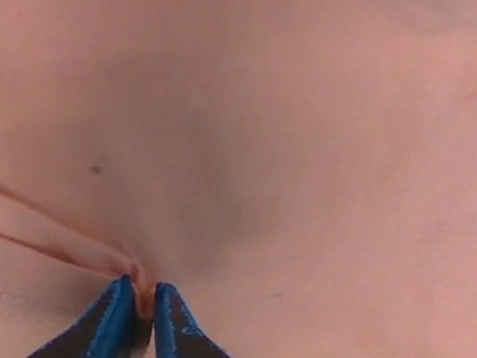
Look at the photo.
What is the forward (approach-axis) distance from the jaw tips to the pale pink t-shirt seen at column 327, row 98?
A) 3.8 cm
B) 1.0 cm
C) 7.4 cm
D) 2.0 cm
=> A
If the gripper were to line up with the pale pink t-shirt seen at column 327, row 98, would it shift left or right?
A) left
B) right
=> B
